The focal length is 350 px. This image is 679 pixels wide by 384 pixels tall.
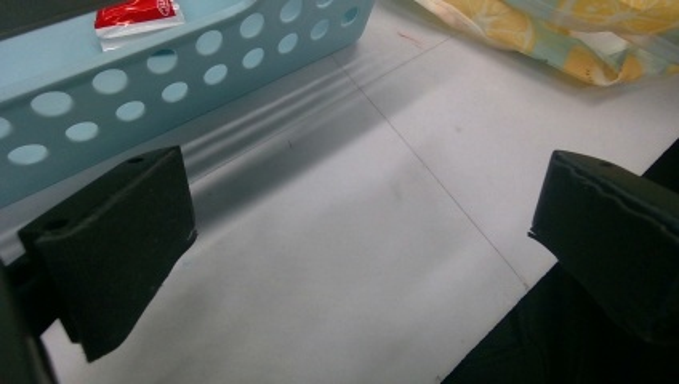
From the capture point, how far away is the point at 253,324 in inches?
4.51

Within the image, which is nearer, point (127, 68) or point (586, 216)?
point (586, 216)

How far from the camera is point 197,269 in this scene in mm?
118

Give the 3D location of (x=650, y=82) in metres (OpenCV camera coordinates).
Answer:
(0.174, -0.062, 0.193)

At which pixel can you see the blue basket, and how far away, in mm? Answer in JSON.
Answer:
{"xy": [120, 88], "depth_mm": 99}

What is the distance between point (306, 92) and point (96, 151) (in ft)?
0.267

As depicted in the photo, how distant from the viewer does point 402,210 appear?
138 millimetres

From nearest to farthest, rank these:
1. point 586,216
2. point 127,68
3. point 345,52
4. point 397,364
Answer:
point 586,216 → point 127,68 → point 397,364 → point 345,52

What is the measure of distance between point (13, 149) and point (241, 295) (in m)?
0.076

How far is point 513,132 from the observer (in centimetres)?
16.2

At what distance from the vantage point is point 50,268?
51mm

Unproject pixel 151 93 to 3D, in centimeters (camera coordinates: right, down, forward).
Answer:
(-5.9, -3.1, 10.8)

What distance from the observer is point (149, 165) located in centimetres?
7.1

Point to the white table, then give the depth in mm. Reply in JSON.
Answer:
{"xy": [361, 240], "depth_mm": 131}

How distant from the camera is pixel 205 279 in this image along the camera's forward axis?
0.117 meters

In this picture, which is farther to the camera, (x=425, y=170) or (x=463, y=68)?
(x=463, y=68)

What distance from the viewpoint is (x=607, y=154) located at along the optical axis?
0.551ft

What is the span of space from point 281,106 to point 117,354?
0.104m

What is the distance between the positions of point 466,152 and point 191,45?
0.115m
